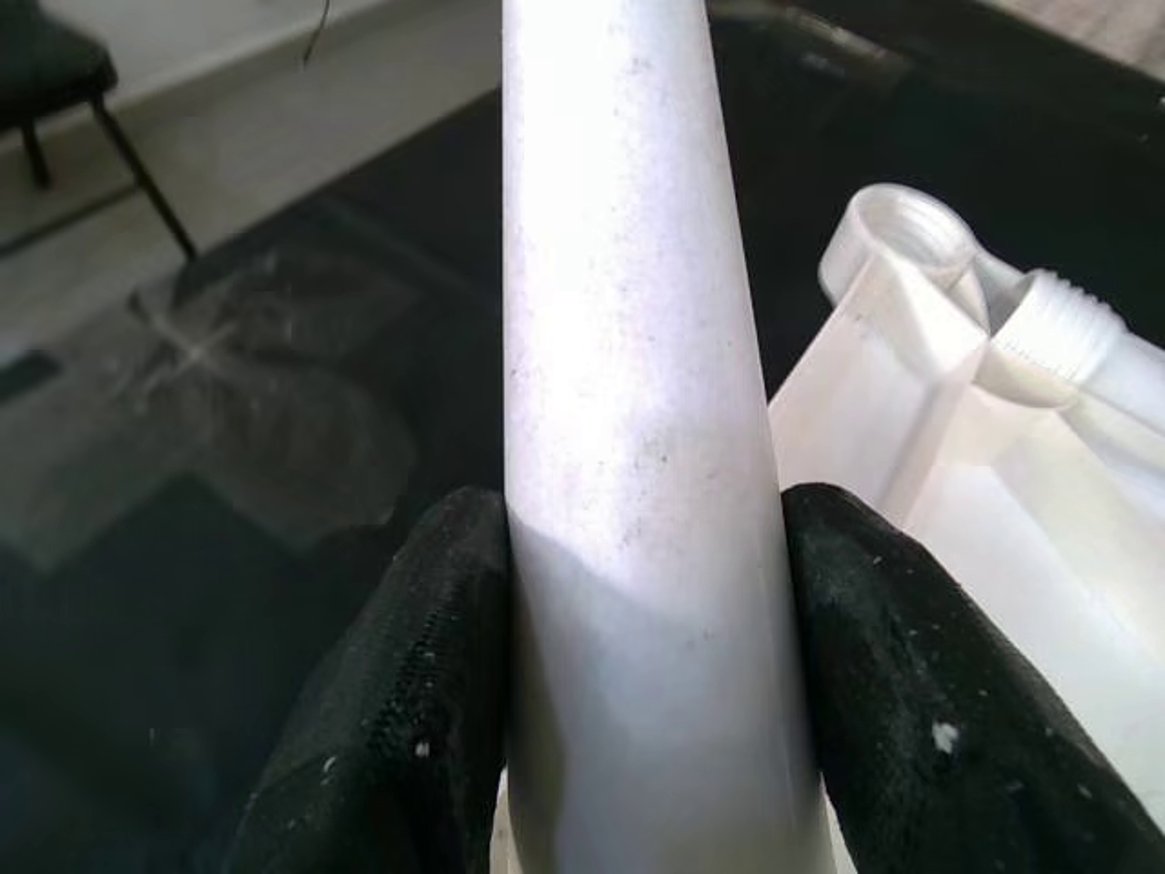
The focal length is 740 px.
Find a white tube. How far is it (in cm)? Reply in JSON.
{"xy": [661, 751], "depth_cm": 7.1}
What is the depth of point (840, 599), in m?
0.07
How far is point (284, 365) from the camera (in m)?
0.24
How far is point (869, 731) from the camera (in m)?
0.07
